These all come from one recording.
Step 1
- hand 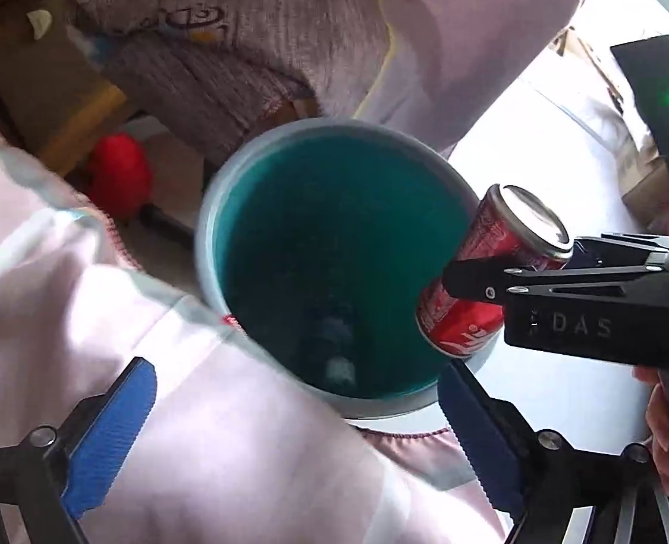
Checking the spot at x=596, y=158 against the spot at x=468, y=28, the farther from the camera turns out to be the spot at x=596, y=158.
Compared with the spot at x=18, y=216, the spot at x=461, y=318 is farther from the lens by 2.4 in.
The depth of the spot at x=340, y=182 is 13.4 in.
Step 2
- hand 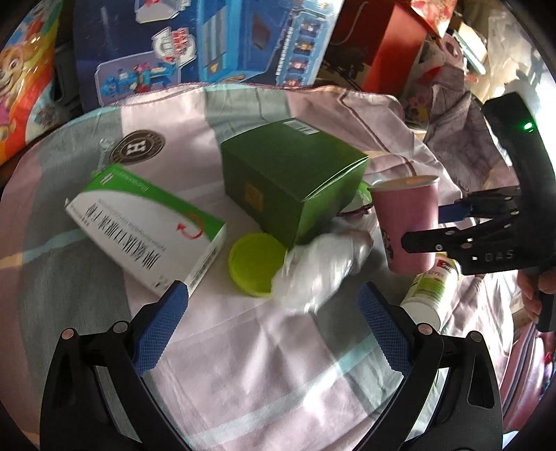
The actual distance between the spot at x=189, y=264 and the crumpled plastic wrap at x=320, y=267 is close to 3.3 in.
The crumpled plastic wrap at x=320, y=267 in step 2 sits 4.5 in from the camera.
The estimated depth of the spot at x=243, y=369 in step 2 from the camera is 5.0 in.
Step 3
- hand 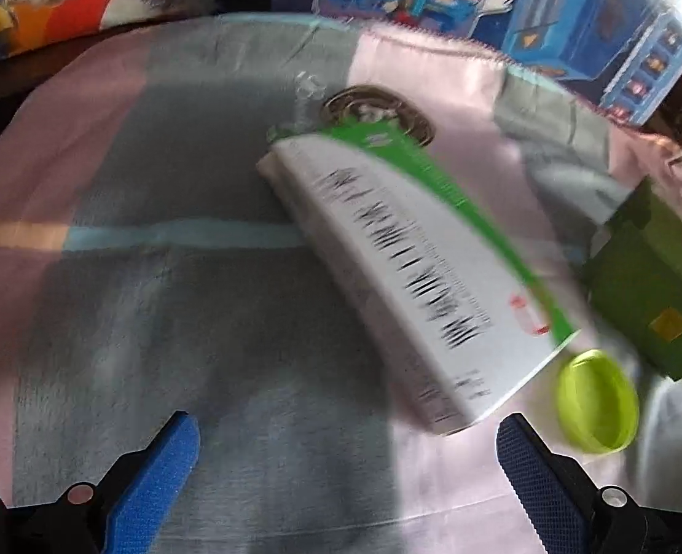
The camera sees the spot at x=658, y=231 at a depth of 5.9 in.
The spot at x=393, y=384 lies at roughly 5.7 in from the camera.
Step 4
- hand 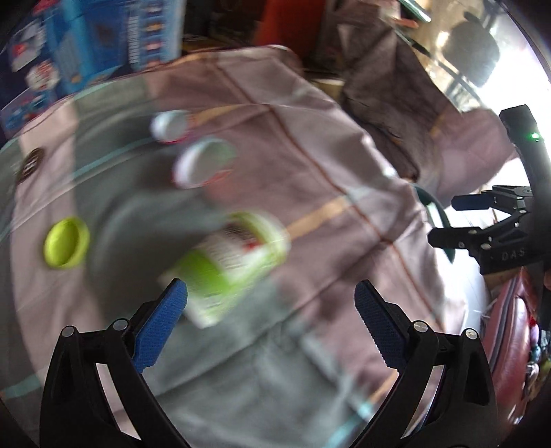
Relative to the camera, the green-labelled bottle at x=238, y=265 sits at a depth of 5.5 in.
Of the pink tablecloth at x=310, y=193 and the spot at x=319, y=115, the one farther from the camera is the spot at x=319, y=115.
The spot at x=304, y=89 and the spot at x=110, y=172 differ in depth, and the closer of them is the spot at x=110, y=172.
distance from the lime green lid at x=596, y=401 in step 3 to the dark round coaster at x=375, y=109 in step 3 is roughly 9.5 in
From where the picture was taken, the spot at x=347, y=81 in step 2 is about 20.1 in away.
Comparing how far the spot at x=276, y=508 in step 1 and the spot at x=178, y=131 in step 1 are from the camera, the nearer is the spot at x=276, y=508 in step 1.
